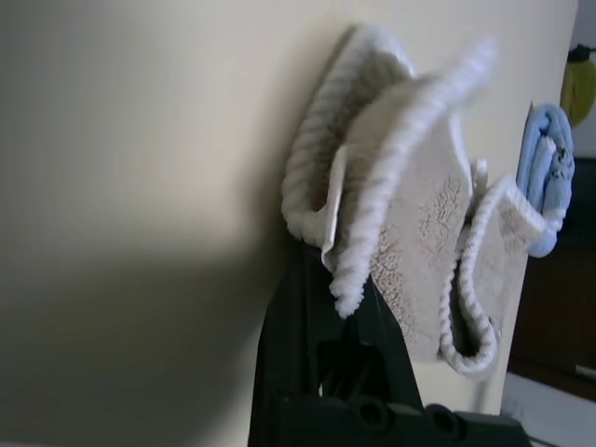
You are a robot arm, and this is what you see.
Prompt: Please tell me the depth of the point at 140,346 as seen from the camera. Reply in plain English.
Response: It's 104 millimeters away.

Prompt: Please tell me the depth of the point at 126,332 as seen from the camera. Reply in plain English.
Response: It's 101 millimeters away.

Prompt: Please tell me the depth of the point at 24,322 as seen from the camera. Reply in plain English.
Response: It's 82 millimeters away.

Prompt: Please tell me the depth of the point at 374,240 as seen from the camera. Reply in plain English.
Response: It's 97 millimeters away.

Prompt: Please tell me the depth of the point at 319,233 as seen from the camera. Reply in plain English.
Response: It's 106 millimeters away.

Prompt: Please tell me the depth of the point at 382,345 as seen from the camera. Reply in plain English.
Response: It's 83 millimeters away.

Prompt: Along the viewing direction, how far away is the point at 388,173? Reply in plain English.
Response: That's 97 millimeters.

Prompt: How much distance lies between the point at 374,240 and the point at 388,173, point to point? Reply in plain English.
Response: approx 18 millimeters

